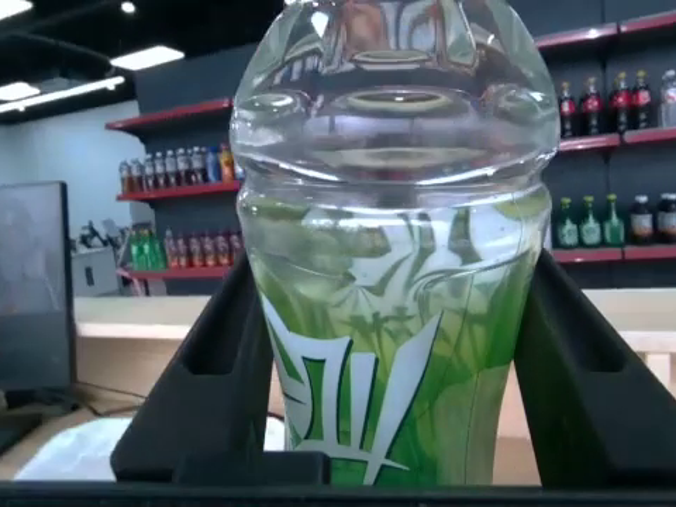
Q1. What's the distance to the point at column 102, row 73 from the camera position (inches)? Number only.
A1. 176.6

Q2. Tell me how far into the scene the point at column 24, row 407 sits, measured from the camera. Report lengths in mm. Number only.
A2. 799

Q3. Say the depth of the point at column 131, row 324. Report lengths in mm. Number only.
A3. 625

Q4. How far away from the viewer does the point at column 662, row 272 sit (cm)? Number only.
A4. 170.9

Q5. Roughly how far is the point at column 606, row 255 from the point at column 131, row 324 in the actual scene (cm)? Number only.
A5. 171.2

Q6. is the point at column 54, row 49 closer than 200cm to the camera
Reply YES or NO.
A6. NO

